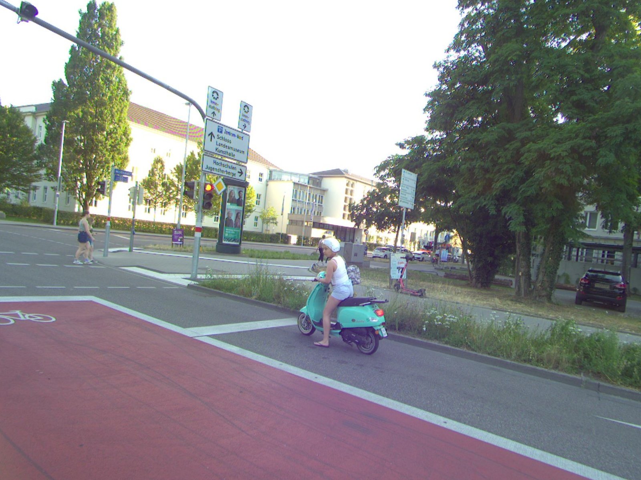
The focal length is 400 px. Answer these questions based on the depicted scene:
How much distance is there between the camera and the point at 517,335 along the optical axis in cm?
669

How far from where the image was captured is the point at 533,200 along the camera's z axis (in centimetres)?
1408

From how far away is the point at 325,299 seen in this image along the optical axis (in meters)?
6.79

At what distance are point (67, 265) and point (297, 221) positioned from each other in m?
54.5

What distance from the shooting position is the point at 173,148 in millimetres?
60258

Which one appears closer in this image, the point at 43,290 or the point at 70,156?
the point at 43,290

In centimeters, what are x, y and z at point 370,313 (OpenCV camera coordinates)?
(76, 108, 598)

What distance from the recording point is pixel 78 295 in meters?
8.09

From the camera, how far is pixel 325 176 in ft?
263

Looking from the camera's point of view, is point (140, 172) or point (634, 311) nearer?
point (634, 311)

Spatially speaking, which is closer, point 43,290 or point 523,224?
point 43,290

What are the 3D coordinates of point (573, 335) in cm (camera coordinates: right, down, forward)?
(433, 158, 650)

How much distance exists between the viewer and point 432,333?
298 inches

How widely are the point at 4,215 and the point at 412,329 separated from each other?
39.6 metres

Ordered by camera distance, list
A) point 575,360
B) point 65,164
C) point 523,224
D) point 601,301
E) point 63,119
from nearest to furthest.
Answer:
1. point 575,360
2. point 523,224
3. point 601,301
4. point 63,119
5. point 65,164

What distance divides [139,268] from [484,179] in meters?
13.2

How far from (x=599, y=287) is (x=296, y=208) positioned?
62547mm

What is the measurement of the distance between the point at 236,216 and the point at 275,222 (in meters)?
51.5

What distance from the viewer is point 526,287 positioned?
610 inches

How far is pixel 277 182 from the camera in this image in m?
75.9

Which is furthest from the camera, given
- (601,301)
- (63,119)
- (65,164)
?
(65,164)

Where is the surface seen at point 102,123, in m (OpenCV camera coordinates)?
(-23.21, -12.00, 43.96)

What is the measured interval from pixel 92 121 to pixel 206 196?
13.6 m
